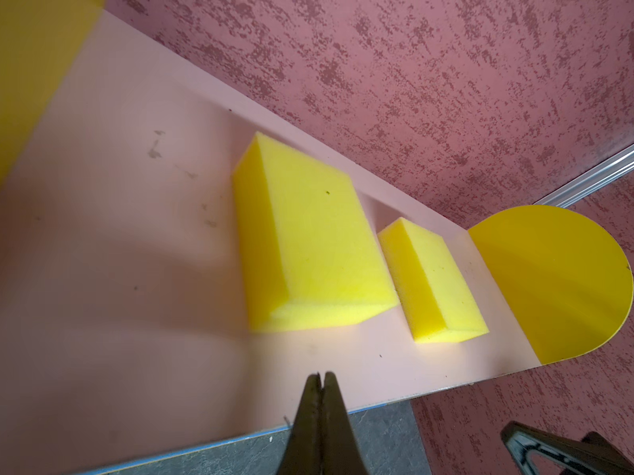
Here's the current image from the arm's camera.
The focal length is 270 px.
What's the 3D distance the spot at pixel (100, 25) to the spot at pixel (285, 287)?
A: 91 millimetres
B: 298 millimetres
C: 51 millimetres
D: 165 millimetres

D

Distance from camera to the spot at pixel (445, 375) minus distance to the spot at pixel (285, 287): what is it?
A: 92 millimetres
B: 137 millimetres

A

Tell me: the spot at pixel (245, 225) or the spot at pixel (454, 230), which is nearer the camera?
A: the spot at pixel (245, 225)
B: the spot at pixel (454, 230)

A

